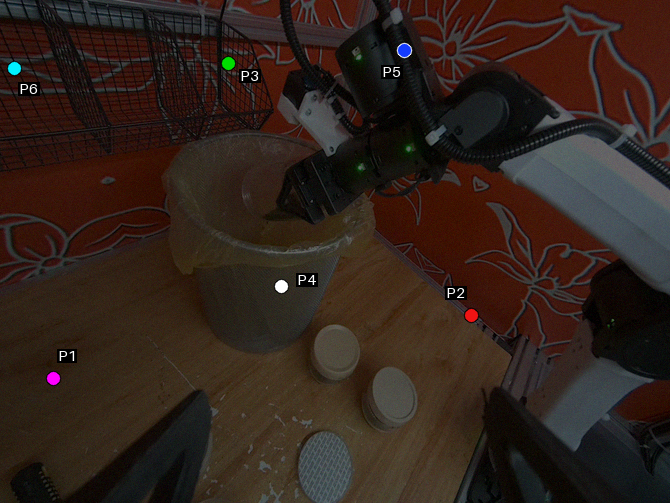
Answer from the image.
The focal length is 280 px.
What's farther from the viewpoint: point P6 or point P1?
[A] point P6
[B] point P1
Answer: B
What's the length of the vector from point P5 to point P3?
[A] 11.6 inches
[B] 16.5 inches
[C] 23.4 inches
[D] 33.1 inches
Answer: B
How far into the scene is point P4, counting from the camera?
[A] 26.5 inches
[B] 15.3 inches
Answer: B
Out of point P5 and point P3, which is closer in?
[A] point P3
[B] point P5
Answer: B
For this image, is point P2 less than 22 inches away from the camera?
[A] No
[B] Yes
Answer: A
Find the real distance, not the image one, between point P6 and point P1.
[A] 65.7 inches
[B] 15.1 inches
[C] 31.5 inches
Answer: B
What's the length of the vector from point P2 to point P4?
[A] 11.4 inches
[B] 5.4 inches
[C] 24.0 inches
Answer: C
